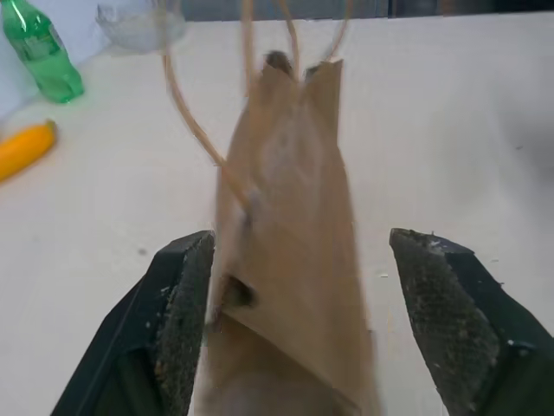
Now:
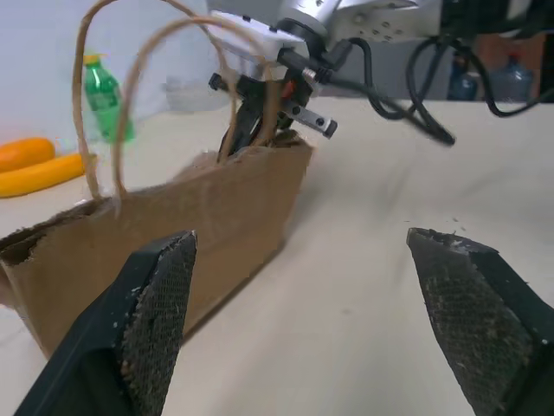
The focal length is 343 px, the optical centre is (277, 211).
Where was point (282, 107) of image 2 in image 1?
moved
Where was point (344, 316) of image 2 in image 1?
hidden
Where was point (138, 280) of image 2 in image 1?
on the gripper
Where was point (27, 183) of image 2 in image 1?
out of view
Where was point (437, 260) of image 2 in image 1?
on the gripper
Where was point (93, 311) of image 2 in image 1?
on the gripper
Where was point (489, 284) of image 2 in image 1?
on the gripper
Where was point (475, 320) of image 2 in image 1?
on the gripper
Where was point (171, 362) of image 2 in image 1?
on the gripper
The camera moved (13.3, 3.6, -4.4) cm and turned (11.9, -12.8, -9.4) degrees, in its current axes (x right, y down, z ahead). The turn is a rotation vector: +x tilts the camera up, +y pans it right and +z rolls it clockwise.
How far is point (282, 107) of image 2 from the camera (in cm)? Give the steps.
Match in image 1: it moved, so can't triangulate
Estimated depth ~ 27.5 cm
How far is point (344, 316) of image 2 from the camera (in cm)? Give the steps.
Match in image 1: hidden, so can't triangulate
Estimated depth ~ 24.6 cm
